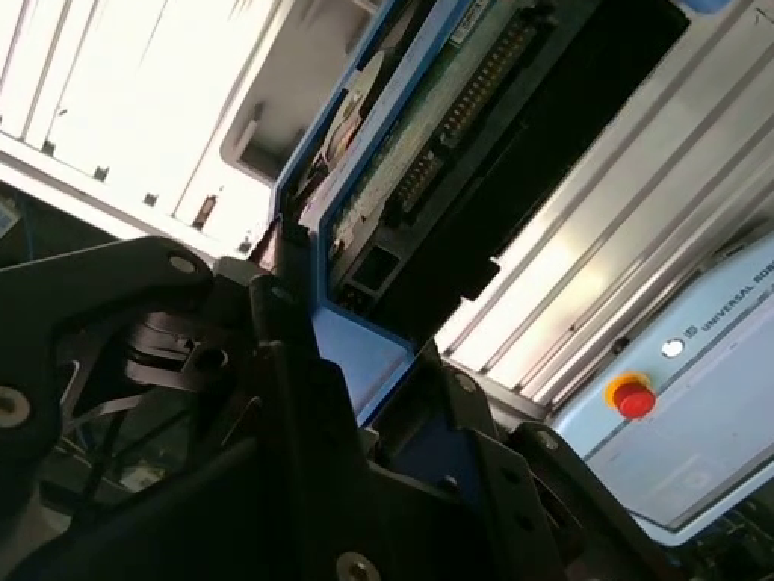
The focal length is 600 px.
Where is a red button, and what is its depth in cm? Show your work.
Location: (635, 401)
Edges: (619, 385), (647, 413)
Size in the image = √((647 − 619)² + (413 − 385)²) = 40 px
Real size ≈ 3.1 cm
Distance from the camera = focal length × real size ÷ size in the image = 600 × 3.1 ÷ 40 = 46.5 cm
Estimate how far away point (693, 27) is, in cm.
38.9
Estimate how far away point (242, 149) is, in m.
0.39
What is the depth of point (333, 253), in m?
0.14
